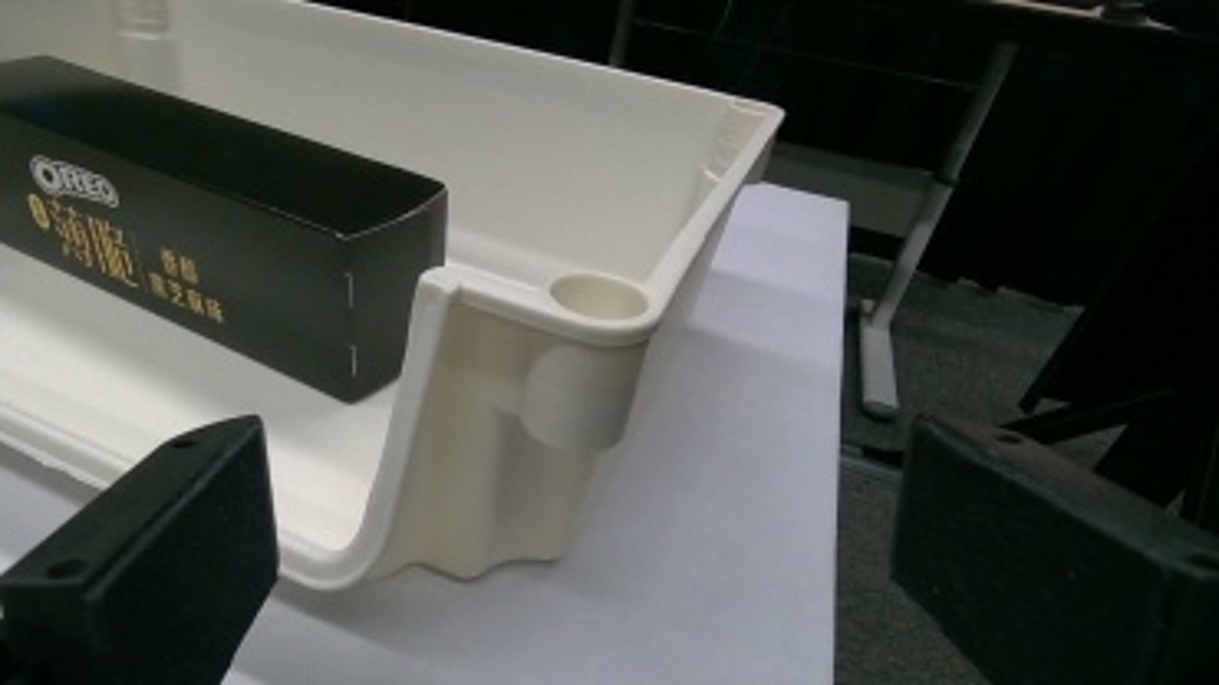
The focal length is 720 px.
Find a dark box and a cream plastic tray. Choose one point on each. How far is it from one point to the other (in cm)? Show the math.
Dark box: pixel (245, 228), depth ≈ 19.5 cm
Cream plastic tray: pixel (594, 159), depth ≈ 28.5 cm
Offset across the image ≈ 11.5 cm
Depth offset = 28.5 - 19.5 = 9.0 cm
Total distance = √(offset across the image² + depth offset²) = √(11.5² + 9.0²) = 14.6 cm
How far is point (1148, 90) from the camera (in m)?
1.726
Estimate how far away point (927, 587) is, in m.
0.087
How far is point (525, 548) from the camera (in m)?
0.166
